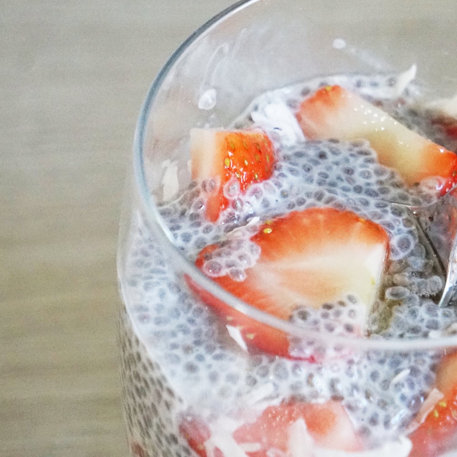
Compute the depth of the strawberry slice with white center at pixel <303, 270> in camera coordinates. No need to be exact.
8 inches
